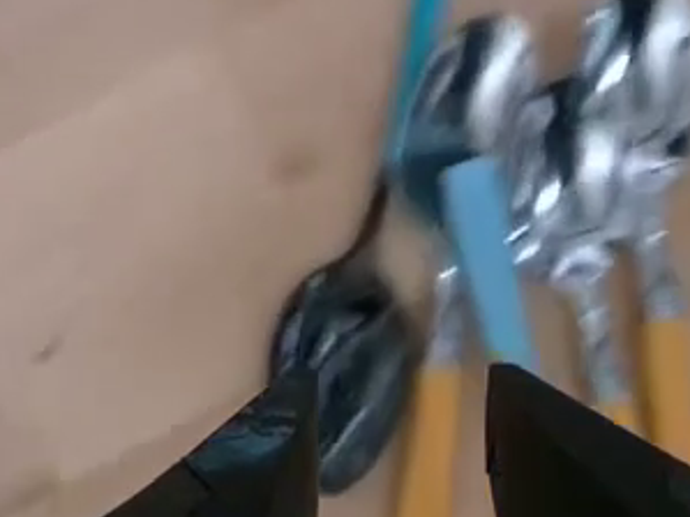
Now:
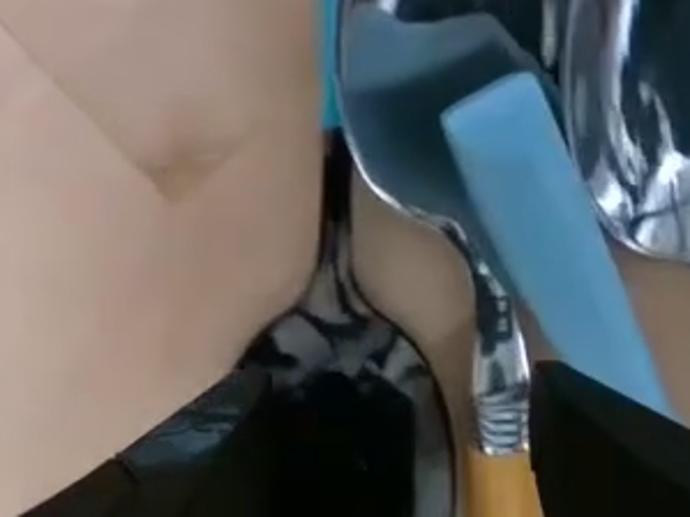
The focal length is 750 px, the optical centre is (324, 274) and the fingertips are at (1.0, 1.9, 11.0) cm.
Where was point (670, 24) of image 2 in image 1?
[559, 153]
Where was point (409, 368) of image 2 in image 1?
[391, 312]
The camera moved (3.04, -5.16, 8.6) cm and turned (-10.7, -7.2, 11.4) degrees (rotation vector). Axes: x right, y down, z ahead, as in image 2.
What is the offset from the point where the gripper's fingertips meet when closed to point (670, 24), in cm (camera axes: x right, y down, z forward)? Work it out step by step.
In image 1: (559, 153)
Lens distortion: small
Corrected for the turn = (559, 153) rotated by (10.7, 7.2, -11.4) degrees = (637, -66)
Shift in y = -66 - 24 = -90 px
Pixels from centre = -66 - 274 = -340 px
Depth = (focal length × move down - pixels from centre × move ahead) / shift = (750 × (-5.16) - (-340) × 8.6) / (-90) = (-3870 - (-2924)) / (-90) = -946 / (-90) = 10.5 cm
Right of the camera = (x - centre x) × depth / focal length = (670 - 324) × 10.5 / 750 = 4.8 cm
Down from the camera = (y - centre y) × depth / focal length = (24 - 274) × 10.5 / 750 = -3.5 cm
Offset = (right, down, depth) - fingertips = (4.8, -3.5, 10.5) - (1.0, 1.9, 11.0) = (3.8, -5.4, -0.5) cm
Between the fingers? no
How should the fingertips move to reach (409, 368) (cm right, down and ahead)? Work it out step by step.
In image 1: (391, 312)
Lens distortion: small
Corrected for the turn = (391, 312) rotated by (10.7, 7.2, -11.4) degrees = (481, 147)
Shift in y = 147 - 368 = -221 px
Pixels from centre = 147 - 274 = -127 px
Depth = (focal length × move down - pixels from centre × move ahead) / shift = (750 × (-5.16) - (-127) × 8.6) / (-221) = (-3870 - (-1092.2)) / (-221) = -2777.8 / (-221) = 12.6 cm
Right of the camera = (x - centre x) × depth / focal length = (409 - 324) × 12.6 / 750 = 1.4 cm
Down from the camera = (y - centre y) × depth / focal length = (368 - 274) × 12.6 / 750 = 1.6 cm
Offset = (right, down, depth) - fingertips = (1.4, 1.6, 12.6) - (1.0, 1.9, 11.0) = (0.4, -0.3, 1.6) cm
Between the fingers? no
